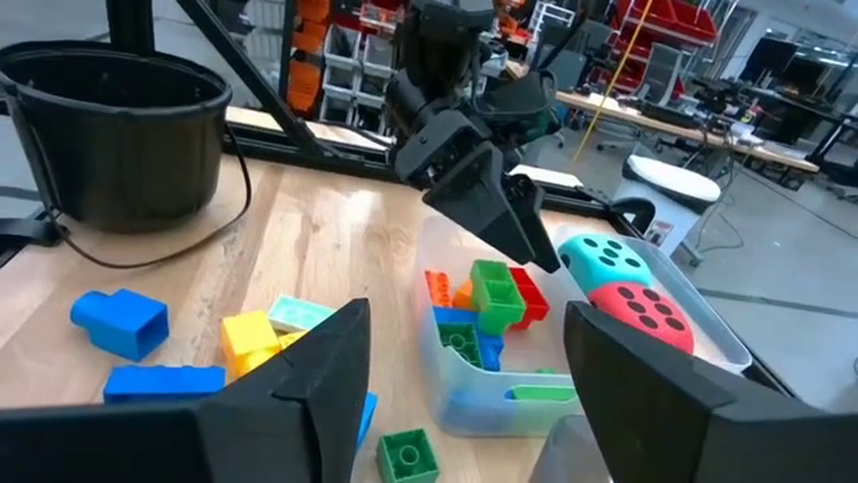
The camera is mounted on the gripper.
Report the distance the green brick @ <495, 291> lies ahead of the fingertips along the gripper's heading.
0.232 m
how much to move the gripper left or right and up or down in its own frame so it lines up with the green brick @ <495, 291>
right: 0.043 m and down: 0.110 m
